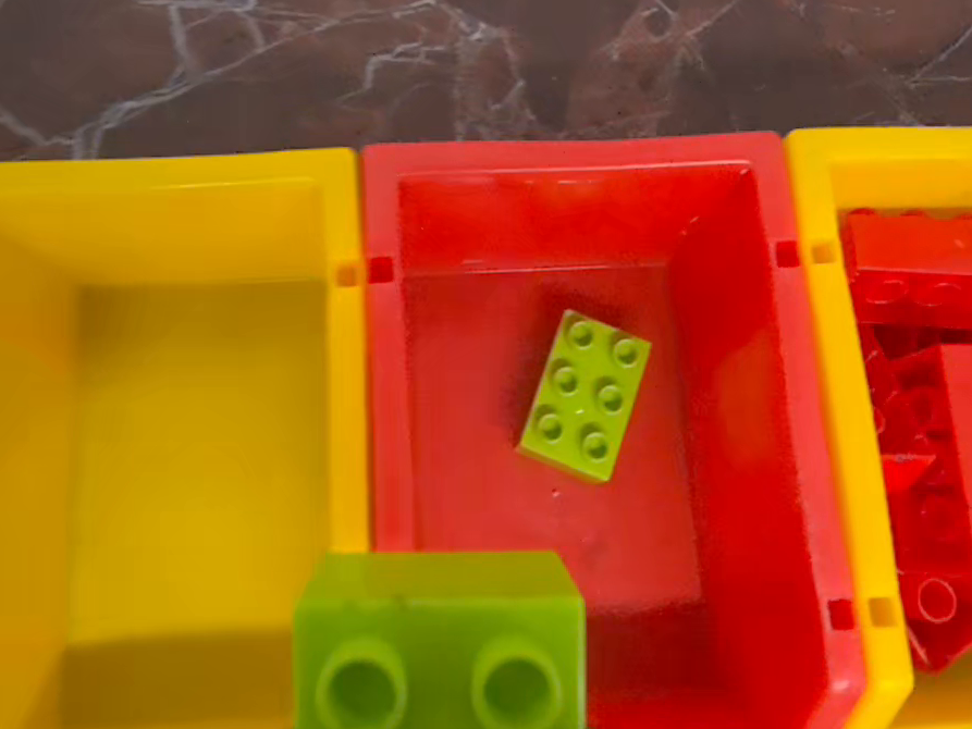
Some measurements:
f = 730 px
### Work out which of the yellow container @ (x=124, y=469) and the green brick @ (x=437, y=642) is closer to the camera. Reply in plain English.
Should be the green brick.

### Camera distance of the green lego @ (x=589, y=387)? Reply in plain English.
About 25.1cm from the camera.

### What would the green lego @ (x=589, y=387) measure tip to tip? Reply in plain English.
It's about 4.9cm long.

### Jaw opening for the green lego @ (x=589, y=387)? Reply in plain English.
Something like 3.2cm.

